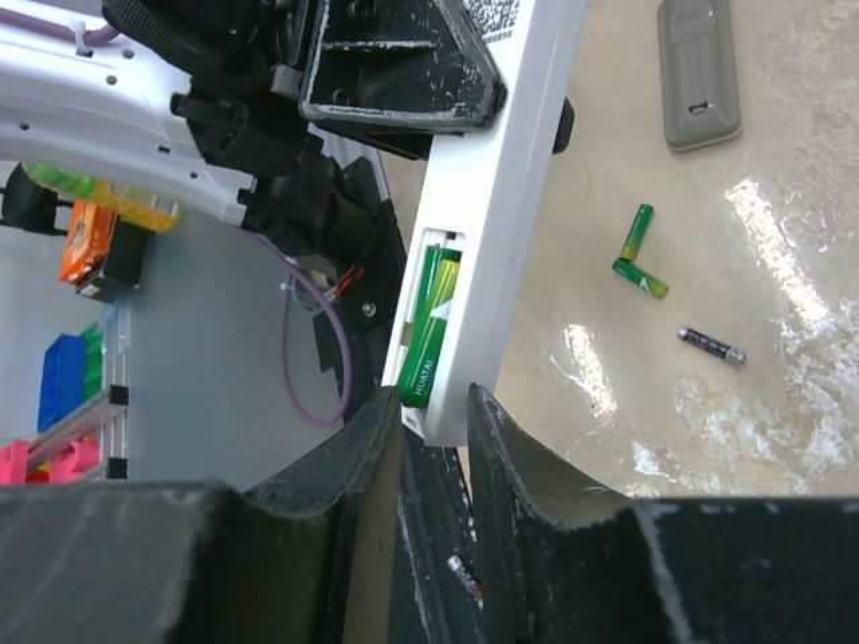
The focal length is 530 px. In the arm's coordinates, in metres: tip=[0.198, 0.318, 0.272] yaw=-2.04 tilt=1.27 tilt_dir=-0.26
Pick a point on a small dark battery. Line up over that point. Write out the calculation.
Small dark battery: at (690, 336)
Going straight down, the gripper lands at: (435, 393)
Error right in the image ≈ 0.038 m
Error up in the image ≈ 0.078 m
Image right, in the arm's axes = (cos(yaw), sin(yaw)) = (cos(-2.04), sin(-2.04)) = (-0.452, -0.892)
Image up, in the arm's axes = (-sin(yaw), cos(yaw)) = (0.892, -0.452)
Move = error right · image right + error up · image up = 0.038 · (-0.452, -0.892) + 0.078 · (0.892, -0.452) = (0.052, -0.069) m
Goal = tip + move = (0.198, 0.318) + (0.052, -0.069) = (0.250, 0.249) m
Length of the move = √(0.052² + (-0.069)²) = 0.086 m
Lined up already (within 0.02 m)? 0.086 ≥ 0.02, so no
